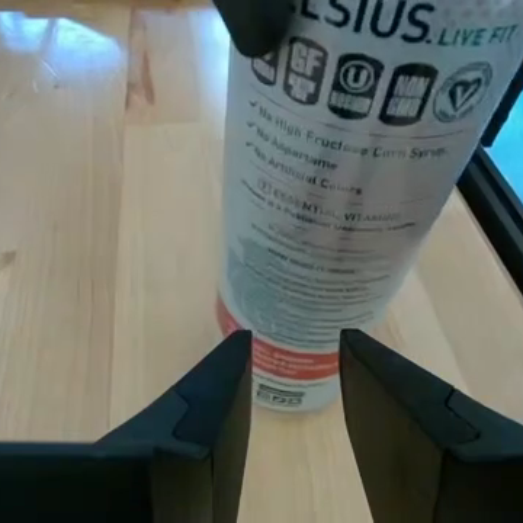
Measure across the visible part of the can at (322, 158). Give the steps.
Actual span ≈ 5.2 cm
Endpoints: (226, 107), (434, 217)
Apparent span = √((434 − 226)² + (217 − 107)²) = 235 px
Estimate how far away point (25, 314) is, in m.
0.198
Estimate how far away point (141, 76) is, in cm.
32.1
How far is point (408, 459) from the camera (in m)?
0.069
